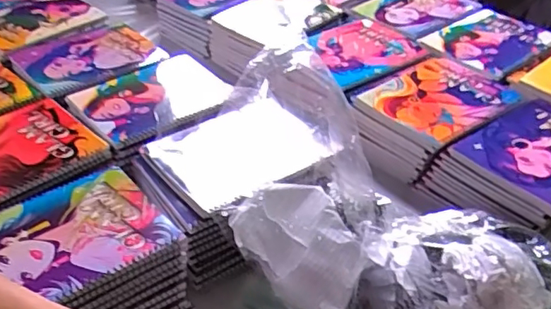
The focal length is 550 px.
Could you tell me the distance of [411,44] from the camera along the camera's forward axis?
0.936m

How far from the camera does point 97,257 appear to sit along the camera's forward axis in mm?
513

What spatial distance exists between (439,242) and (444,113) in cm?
24.8

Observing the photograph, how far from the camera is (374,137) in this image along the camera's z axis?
2.591 feet

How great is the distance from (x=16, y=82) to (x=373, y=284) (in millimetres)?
557

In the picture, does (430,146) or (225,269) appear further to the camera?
(430,146)

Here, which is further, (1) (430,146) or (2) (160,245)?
(1) (430,146)

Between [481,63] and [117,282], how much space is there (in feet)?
2.180

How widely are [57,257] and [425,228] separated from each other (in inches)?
15.35

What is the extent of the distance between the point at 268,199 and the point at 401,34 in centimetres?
51.2

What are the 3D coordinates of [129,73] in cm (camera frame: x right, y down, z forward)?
(-21.2, -11.7, 78.9)

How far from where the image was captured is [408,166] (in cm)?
77.4

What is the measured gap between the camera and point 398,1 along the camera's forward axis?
105.9 centimetres

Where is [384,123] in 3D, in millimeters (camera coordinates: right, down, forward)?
(150, -42, 772)

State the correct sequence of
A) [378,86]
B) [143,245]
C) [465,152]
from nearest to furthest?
1. [143,245]
2. [465,152]
3. [378,86]

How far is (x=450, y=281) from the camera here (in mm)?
568

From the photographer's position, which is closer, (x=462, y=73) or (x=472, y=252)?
(x=472, y=252)

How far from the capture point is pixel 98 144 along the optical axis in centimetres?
65.2

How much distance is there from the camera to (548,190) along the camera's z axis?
658 millimetres

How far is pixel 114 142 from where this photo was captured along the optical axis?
661 millimetres

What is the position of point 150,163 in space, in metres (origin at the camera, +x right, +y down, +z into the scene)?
(-0.151, 0.011, 0.650)

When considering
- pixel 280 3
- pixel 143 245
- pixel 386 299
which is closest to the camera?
pixel 143 245

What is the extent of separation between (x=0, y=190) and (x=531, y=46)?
32.50 inches
